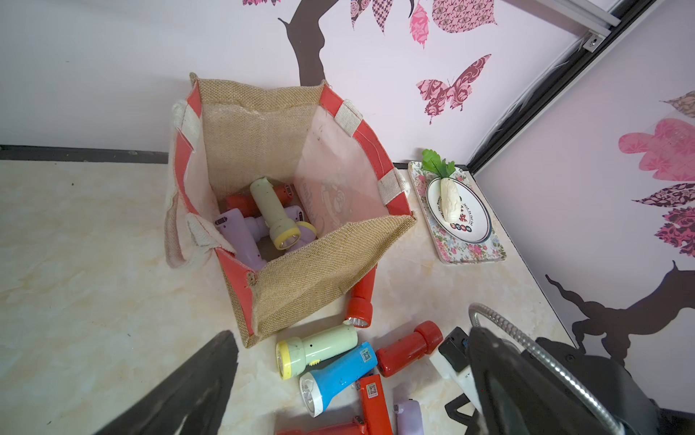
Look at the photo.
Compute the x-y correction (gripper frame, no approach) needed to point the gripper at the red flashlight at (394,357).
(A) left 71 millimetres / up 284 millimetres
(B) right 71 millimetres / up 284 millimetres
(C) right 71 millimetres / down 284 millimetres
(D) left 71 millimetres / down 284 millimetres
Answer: C
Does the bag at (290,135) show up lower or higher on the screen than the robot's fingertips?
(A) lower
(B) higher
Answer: B
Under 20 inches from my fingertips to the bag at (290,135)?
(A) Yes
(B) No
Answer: A
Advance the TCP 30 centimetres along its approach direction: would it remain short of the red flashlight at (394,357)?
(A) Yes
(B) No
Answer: B
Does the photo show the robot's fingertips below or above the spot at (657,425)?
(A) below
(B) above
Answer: B
